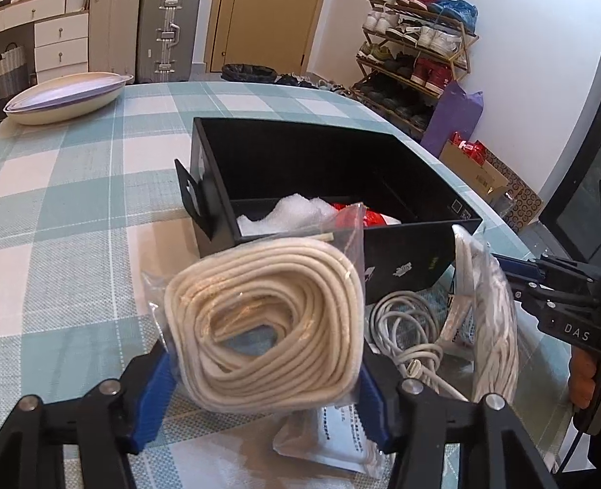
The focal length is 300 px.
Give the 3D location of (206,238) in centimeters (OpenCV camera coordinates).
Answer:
(-5.0, -0.3, 15.5)

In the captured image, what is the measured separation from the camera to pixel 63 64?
1082 mm

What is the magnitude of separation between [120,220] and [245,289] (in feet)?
0.51

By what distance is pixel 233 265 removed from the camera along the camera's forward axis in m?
0.10

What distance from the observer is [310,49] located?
2289mm

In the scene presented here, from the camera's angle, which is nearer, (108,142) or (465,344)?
(465,344)

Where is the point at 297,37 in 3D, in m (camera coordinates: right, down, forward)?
(0.028, -1.785, 2.154)

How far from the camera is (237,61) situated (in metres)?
2.11

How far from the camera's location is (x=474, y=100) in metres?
1.18

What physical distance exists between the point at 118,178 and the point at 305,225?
172mm

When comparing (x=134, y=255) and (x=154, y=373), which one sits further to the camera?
(x=134, y=255)

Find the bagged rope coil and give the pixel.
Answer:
(265, 325)

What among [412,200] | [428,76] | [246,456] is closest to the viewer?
[246,456]

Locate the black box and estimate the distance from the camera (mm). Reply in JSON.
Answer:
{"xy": [314, 140], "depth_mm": 225}

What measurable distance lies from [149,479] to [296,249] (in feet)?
0.40

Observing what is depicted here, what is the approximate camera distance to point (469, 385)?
169 mm

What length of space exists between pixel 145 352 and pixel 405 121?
5.485 ft

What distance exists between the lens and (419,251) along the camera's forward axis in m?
0.17

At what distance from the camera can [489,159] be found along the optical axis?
49.77 inches
